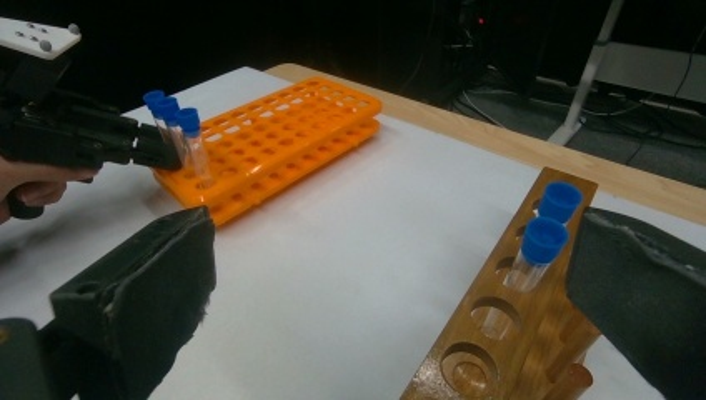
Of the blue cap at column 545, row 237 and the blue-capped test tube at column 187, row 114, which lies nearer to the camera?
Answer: the blue cap
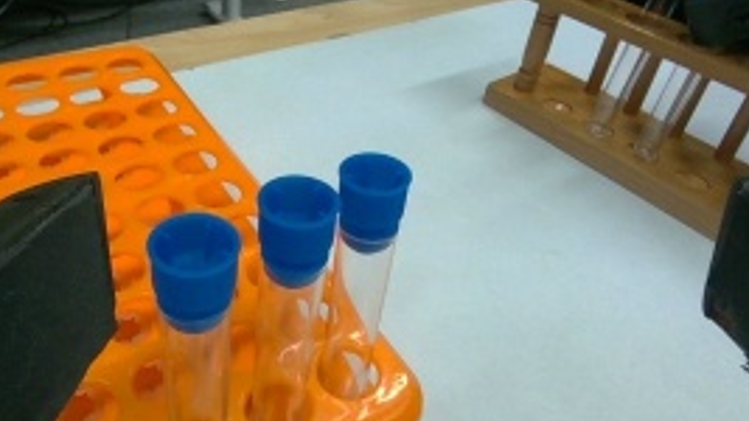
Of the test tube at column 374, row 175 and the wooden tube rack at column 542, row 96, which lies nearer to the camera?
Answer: the test tube
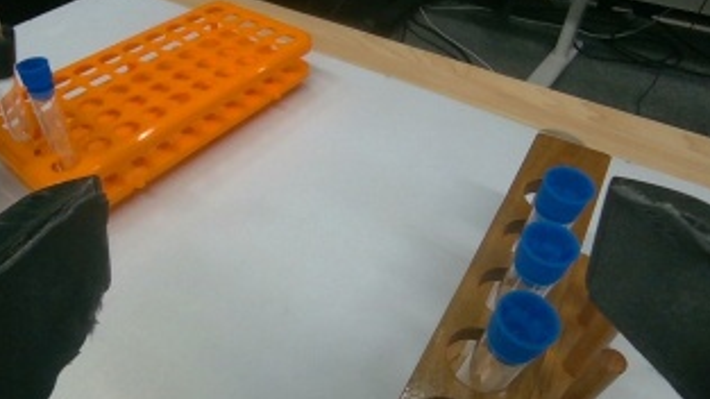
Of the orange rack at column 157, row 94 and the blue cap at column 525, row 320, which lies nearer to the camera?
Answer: the blue cap
